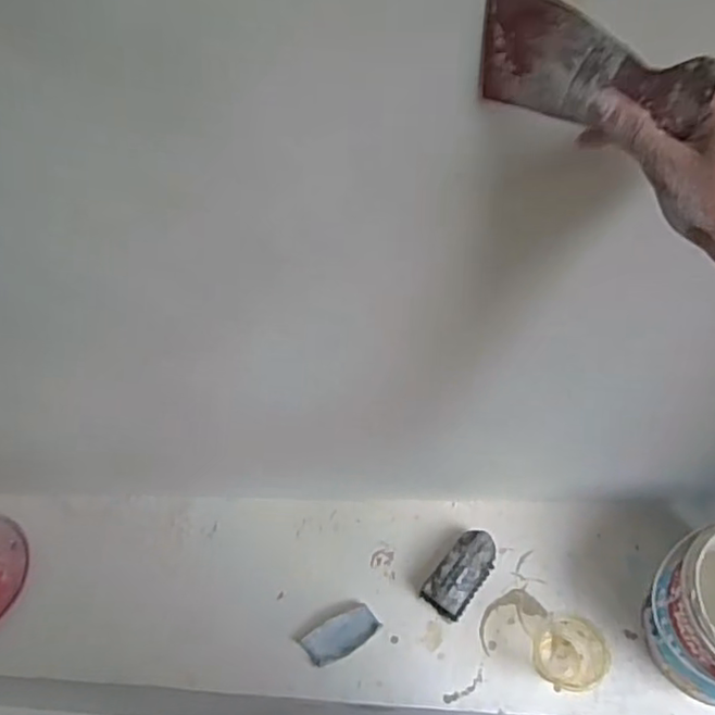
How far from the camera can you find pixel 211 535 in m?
1.00

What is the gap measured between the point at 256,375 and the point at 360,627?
0.39 metres

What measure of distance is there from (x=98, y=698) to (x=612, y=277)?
4.267 ft

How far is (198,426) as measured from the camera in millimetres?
1008

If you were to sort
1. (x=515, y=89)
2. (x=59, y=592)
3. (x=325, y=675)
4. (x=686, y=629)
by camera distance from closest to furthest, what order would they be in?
(x=515, y=89) < (x=686, y=629) < (x=325, y=675) < (x=59, y=592)

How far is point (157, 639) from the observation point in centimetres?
94.5

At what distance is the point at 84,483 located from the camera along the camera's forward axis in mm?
998

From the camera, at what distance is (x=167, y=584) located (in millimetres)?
980

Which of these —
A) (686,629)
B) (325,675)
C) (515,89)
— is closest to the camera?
(515,89)

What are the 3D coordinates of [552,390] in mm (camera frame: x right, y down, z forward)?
(282, 48, 945)

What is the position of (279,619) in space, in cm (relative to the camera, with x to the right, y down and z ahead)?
(-10.9, 36.9, 92.1)

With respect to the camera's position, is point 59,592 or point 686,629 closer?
point 686,629

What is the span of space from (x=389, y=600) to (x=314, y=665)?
0.435ft

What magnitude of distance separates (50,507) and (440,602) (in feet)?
1.96

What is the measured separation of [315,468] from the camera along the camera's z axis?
3.296 feet

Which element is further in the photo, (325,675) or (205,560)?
(205,560)

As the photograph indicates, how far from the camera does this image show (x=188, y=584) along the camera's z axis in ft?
3.20

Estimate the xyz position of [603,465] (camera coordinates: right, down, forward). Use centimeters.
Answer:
(35.7, 15.7, 95.0)

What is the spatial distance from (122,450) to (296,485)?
27.2cm

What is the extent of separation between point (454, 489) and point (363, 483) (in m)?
0.14

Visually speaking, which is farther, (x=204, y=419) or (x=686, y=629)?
(x=204, y=419)

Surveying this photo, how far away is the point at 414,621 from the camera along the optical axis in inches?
35.41

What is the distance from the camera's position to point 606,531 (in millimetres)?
944
